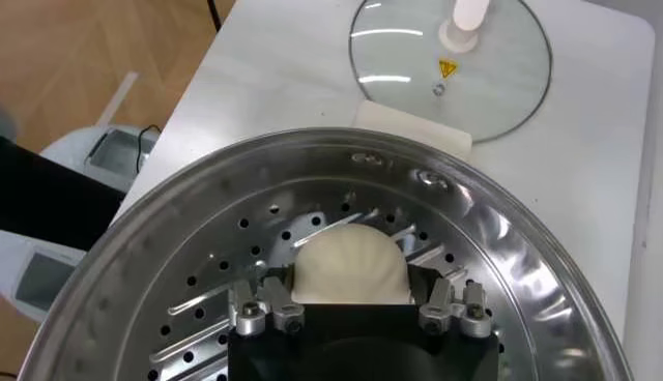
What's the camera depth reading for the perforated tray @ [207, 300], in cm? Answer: The camera's distance to the perforated tray @ [207, 300] comes out to 23.9 centimetres.
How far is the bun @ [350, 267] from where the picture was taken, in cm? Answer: The bun @ [350, 267] sits 23.3 centimetres from the camera.
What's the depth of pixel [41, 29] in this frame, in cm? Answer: The z-distance from the camera to pixel [41, 29] is 138.5 centimetres.
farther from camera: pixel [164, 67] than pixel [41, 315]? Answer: yes
